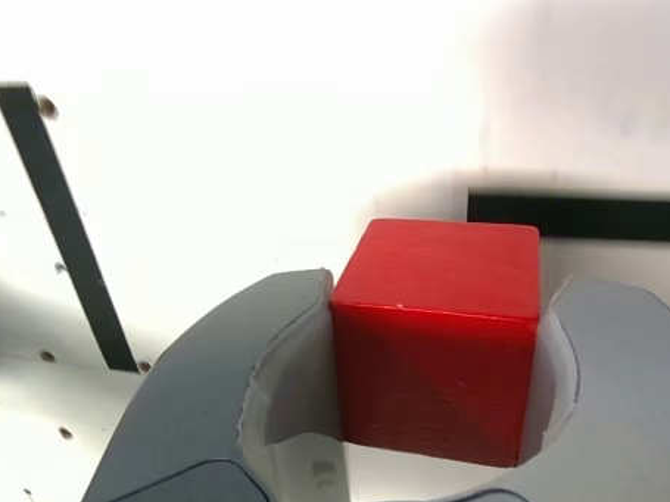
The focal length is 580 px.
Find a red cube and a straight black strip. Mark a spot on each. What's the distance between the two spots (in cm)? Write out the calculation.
Red cube: at (401, 358), depth ≈ 11.3 cm
Straight black strip: at (15, 96), depth ≈ 23.1 cm
Offset across the image ≈ 17.4 cm
Depth offset = 23.1 - 11.3 = 11.8 cm
Distance = sqrt(offset across the image^2 + depth offset^2) = sqrt(17.4^2 + 11.8^2) = 21.0 cm
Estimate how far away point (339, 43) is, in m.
0.187
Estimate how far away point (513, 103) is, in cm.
18.3
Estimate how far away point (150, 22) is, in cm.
19.9
